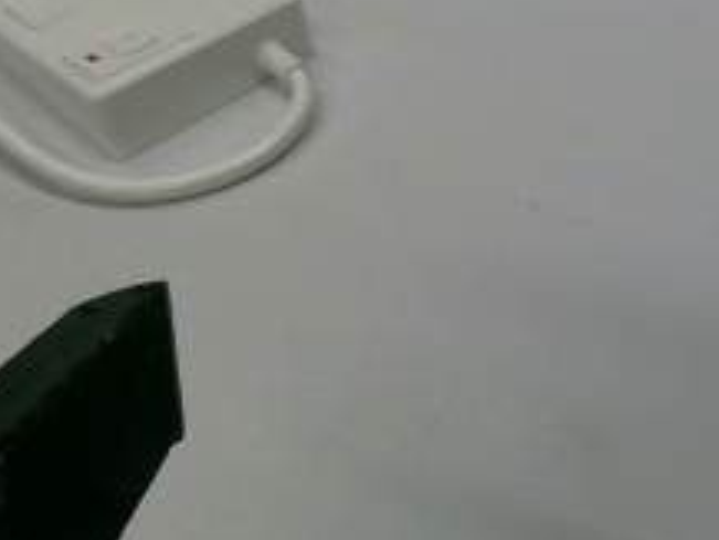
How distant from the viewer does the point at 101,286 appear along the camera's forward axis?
206 mm

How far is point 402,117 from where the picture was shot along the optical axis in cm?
24.0

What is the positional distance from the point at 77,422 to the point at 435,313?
4.54 inches

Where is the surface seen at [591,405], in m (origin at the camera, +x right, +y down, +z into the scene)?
(0.050, 0.029, 0.153)

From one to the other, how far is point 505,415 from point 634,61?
0.150m

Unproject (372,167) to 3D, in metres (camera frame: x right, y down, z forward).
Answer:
(0.005, -0.032, 0.224)

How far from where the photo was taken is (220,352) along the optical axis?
0.593ft

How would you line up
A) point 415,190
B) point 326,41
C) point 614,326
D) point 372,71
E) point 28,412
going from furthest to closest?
point 326,41
point 372,71
point 415,190
point 614,326
point 28,412

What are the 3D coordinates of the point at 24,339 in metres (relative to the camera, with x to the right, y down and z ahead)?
(-0.086, 0.018, 0.194)

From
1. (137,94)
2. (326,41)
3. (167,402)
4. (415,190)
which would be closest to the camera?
(167,402)

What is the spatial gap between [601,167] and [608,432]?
0.089 meters

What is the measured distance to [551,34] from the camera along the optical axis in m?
0.263

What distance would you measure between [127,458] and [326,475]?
0.077m

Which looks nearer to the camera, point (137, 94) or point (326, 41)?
point (137, 94)

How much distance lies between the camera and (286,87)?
0.264 meters

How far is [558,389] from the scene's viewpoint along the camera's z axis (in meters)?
0.157

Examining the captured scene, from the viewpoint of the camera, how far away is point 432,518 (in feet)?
0.467

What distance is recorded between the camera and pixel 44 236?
224 mm

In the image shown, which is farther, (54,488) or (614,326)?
(614,326)

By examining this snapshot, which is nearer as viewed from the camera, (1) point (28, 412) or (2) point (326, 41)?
(1) point (28, 412)

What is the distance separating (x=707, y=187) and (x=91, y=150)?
0.199m

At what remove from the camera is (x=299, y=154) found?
234mm

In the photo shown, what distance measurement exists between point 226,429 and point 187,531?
0.024 m
